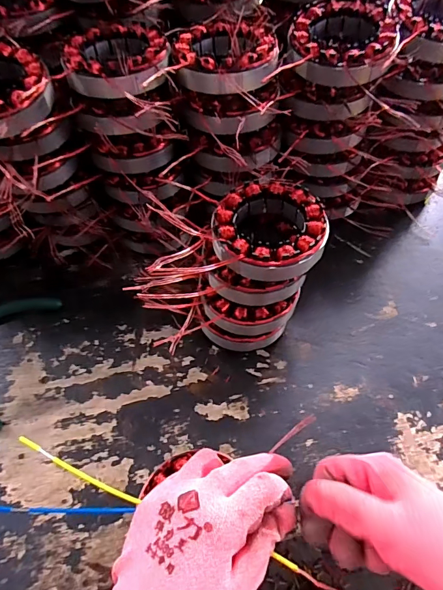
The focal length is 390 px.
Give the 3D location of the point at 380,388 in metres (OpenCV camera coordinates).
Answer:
(0.142, 0.084, 0.352)

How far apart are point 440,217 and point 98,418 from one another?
0.430 metres

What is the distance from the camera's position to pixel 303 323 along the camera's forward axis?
1.291 ft

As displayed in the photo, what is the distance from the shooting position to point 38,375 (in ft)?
1.182

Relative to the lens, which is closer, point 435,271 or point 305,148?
point 305,148

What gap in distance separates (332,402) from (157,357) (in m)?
0.165

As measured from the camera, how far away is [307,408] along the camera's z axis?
1.125 ft

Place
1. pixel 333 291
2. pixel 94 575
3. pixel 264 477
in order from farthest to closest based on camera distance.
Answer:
pixel 333 291
pixel 94 575
pixel 264 477

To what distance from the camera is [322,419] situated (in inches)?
13.29

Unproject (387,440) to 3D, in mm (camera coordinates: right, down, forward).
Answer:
(139, 122, 328)

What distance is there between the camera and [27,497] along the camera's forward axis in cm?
30.7

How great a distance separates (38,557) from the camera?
0.283 metres

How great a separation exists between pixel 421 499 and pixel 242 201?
232 millimetres

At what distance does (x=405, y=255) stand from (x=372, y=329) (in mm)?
108

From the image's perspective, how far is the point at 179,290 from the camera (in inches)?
14.41

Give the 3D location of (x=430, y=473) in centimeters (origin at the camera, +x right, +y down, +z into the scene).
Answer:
(16.7, 14.3, 31.3)

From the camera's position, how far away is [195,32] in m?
0.337

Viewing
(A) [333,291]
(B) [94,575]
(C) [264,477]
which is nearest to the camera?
(C) [264,477]

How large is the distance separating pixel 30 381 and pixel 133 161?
0.722 ft

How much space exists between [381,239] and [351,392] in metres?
0.184

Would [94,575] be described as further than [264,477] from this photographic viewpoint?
Yes

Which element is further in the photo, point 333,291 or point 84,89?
point 333,291

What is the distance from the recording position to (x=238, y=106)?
0.323 metres
